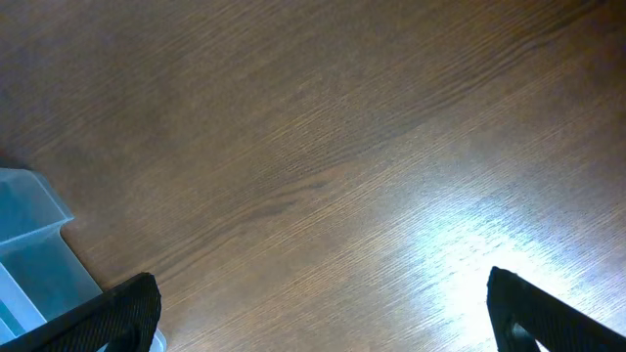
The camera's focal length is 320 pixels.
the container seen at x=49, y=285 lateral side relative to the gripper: left
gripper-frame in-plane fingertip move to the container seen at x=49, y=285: 23.9 centimeters to the left, then 14.0 centimeters down
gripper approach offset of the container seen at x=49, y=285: 14.6 centimeters
